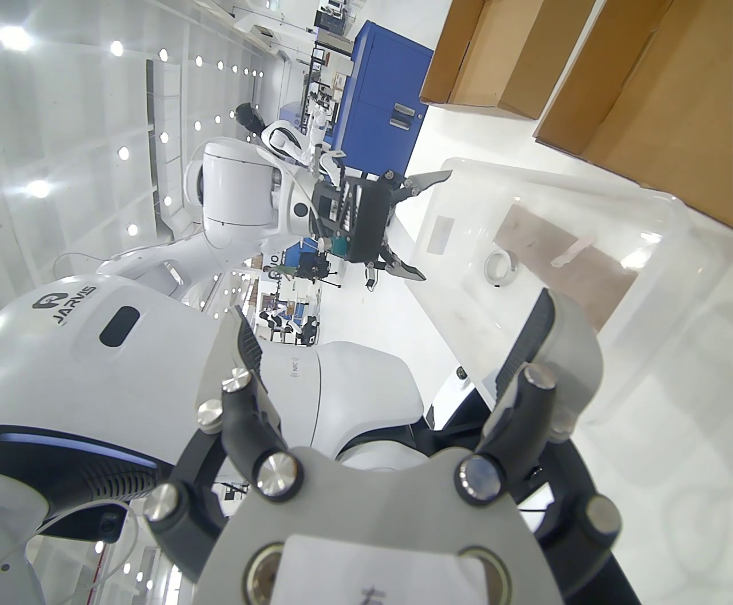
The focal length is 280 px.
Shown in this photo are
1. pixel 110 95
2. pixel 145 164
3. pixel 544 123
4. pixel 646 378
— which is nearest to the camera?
pixel 646 378

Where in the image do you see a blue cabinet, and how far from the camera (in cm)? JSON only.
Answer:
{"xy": [384, 97], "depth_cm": 128.7}

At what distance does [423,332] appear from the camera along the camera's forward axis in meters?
1.86

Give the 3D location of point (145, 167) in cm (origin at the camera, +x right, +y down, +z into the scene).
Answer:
(-360.8, -186.7, 400.1)

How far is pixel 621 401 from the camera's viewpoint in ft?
0.75

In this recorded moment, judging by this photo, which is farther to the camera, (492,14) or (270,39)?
(270,39)

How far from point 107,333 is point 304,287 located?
4.21 metres

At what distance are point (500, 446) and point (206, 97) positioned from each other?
6919 millimetres

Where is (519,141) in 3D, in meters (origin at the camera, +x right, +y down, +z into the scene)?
(0.201, -0.206, 0.387)

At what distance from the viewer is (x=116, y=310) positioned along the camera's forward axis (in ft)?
1.04

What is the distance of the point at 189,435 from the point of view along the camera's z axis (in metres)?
0.30

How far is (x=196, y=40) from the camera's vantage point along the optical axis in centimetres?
426.0

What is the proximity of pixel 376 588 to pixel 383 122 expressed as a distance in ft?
5.10

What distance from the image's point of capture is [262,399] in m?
0.08

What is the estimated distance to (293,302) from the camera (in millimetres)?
4310

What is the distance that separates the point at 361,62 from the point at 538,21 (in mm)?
1168

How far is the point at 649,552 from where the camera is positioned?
7.35 inches
